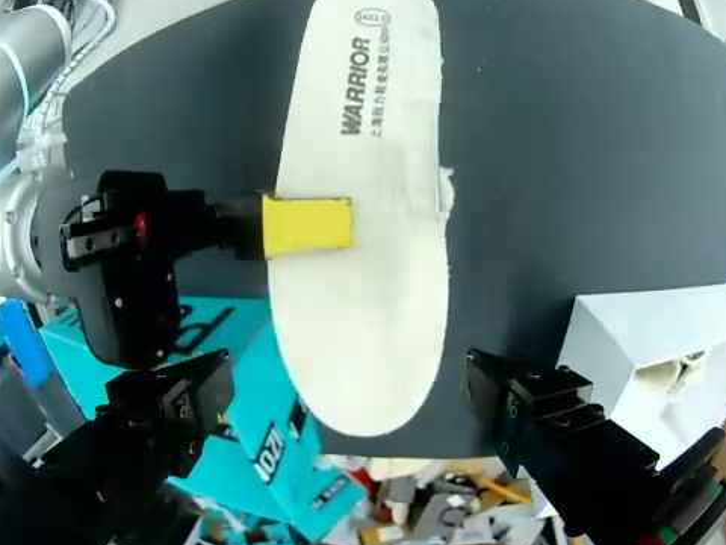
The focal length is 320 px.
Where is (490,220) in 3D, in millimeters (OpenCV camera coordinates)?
(131, -51, 305)

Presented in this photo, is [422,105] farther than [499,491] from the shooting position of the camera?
No

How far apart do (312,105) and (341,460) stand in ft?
5.421

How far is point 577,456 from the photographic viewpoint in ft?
0.159

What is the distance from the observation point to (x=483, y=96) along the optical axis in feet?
0.848

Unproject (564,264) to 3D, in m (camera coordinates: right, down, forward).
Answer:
(0.228, -0.005, 0.309)

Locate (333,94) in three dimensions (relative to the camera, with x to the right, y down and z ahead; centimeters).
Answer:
(-1.3, -7.9, 12.7)

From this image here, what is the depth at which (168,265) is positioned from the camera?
5.58 inches

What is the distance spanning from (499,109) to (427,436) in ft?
1.464

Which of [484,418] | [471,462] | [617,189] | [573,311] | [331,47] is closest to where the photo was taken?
[484,418]

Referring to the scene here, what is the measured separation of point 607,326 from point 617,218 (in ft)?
0.412

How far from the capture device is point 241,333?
0.311m

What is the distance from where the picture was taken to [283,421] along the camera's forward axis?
13.77 inches

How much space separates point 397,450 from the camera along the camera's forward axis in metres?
0.460

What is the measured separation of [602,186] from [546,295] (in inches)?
5.55

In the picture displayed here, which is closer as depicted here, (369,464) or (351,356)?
(351,356)

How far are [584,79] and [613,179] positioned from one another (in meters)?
0.113

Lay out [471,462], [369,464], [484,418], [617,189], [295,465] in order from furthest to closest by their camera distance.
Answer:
[471,462]
[369,464]
[295,465]
[617,189]
[484,418]

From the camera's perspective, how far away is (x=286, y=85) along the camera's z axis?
280mm

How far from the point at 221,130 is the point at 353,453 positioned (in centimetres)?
51.5

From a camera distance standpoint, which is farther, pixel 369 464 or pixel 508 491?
pixel 508 491

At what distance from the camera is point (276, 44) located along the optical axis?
26.3 centimetres

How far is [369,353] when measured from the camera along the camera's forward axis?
150 millimetres
